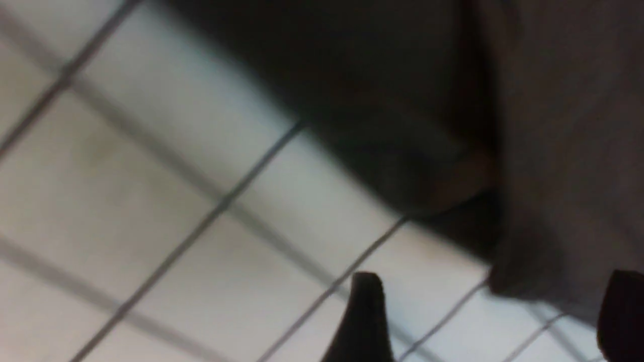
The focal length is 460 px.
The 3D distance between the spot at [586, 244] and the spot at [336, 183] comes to 104 mm.
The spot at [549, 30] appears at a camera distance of 134 mm.
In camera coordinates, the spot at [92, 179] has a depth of 114 mm.
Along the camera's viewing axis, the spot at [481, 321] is 179 mm out.
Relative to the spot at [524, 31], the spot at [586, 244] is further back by 41 mm.
